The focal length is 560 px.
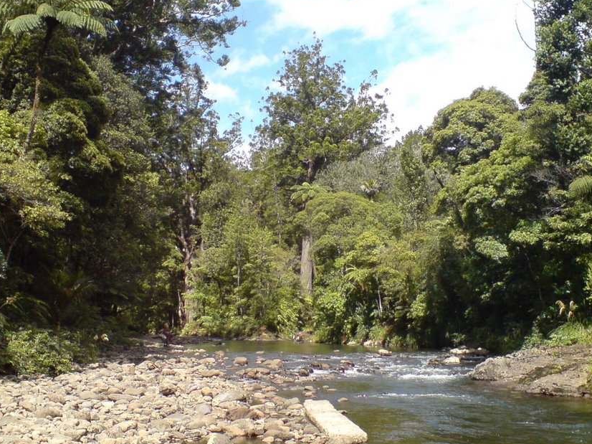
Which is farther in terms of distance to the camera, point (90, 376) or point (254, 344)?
point (254, 344)

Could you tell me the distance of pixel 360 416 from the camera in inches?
450

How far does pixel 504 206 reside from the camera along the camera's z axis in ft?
70.7

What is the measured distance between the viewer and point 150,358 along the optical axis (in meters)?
20.1

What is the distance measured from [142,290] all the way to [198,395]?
1870 centimetres

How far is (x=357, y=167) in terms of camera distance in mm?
47415

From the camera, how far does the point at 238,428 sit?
9769 mm

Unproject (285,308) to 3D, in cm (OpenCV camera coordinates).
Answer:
(-76, 621, 4047)

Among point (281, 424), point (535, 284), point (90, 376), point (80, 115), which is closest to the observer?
point (281, 424)

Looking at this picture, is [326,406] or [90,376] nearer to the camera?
[326,406]

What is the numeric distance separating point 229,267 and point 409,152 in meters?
14.9

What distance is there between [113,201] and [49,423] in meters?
14.4

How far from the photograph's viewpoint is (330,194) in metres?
40.9

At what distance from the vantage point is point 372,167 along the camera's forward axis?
1864 inches

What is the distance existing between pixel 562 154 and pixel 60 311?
18301 millimetres

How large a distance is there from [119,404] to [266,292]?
28508 mm

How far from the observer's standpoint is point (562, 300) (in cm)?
2028

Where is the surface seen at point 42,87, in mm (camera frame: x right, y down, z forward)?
(-8459, -4475, 18484)

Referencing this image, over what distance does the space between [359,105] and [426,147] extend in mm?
22345

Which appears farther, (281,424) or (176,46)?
(176,46)

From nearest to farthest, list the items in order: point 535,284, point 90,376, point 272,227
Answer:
point 90,376 < point 535,284 < point 272,227

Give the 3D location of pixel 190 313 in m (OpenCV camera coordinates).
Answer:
(-7.80, 6.71, 41.23)

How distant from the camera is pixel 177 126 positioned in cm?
3983
